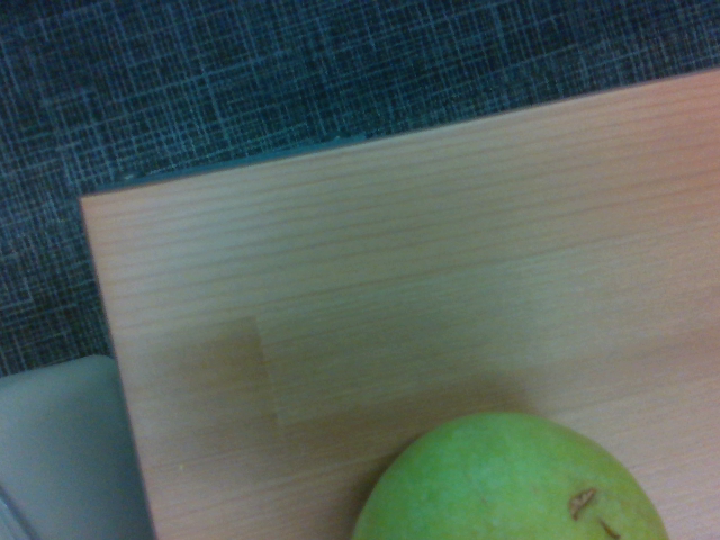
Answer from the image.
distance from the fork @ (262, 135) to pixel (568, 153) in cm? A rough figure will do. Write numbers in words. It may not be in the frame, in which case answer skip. skip
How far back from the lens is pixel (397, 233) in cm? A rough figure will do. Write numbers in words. eighteen centimetres
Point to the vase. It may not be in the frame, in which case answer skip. skip
